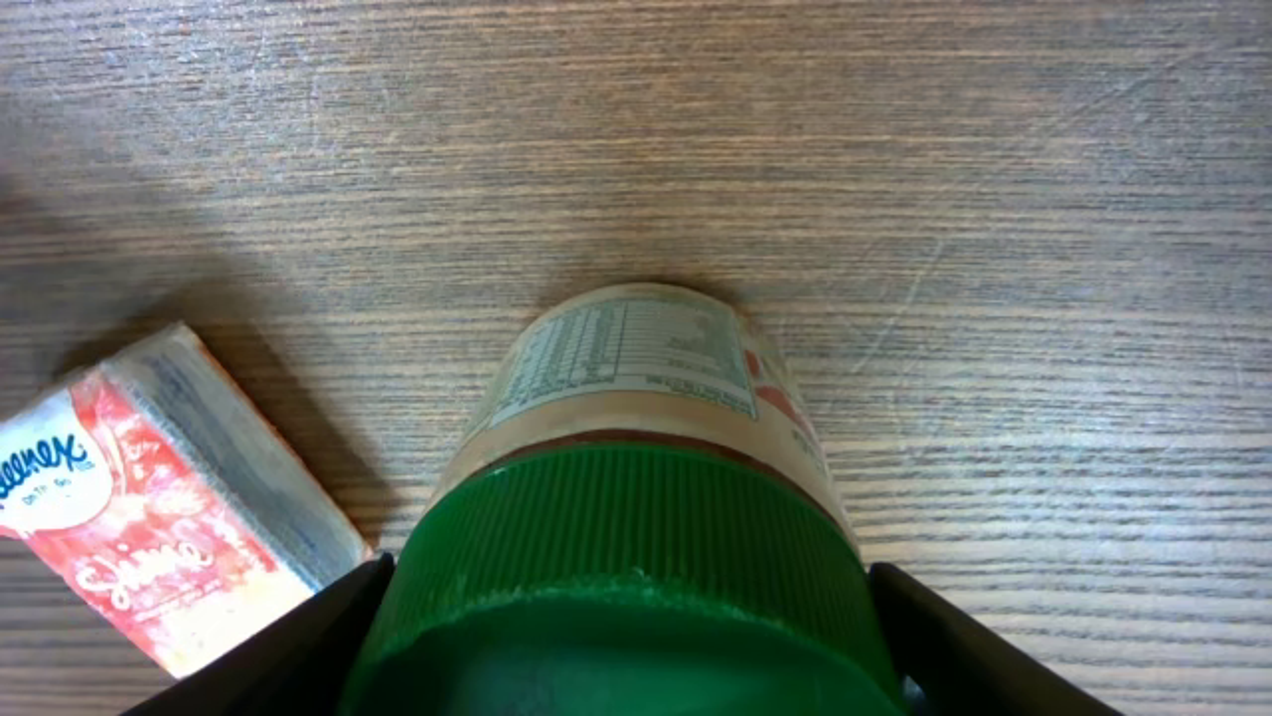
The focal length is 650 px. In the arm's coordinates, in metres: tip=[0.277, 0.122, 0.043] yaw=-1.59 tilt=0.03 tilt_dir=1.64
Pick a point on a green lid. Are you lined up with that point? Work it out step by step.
Green lid: at (629, 579)
Going straight down, the gripper lands at: (638, 406)
Gap right in the image ≈ 0.001 m
Gap up in the image ≈ 0.028 m (measured in the arm's xy plane; from this camera angle, the point appears below the landing spot)
Image right, in the arm's axes = (cos(yaw), sin(yaw)) = (cos(-1.59), sin(-1.59)) = (-0.019, -1.000)
Image up, in the arm's axes = (-sin(yaw), cos(yaw)) = (1.000, -0.019)
Move = gap right × image right + gap up × image up = 0.001 × (-0.019, -1.000) + 0.028 × (1.000, -0.019) = (0.028, -0.002) m
Target = tip + move = (0.277, 0.122) + (0.028, -0.002) = (0.305, 0.120) m
Distance to move = √(0.028² + (-0.002)²) = 0.028 m
Lined up (within 0.02 m)? 0.028 ≥ 0.02, so no
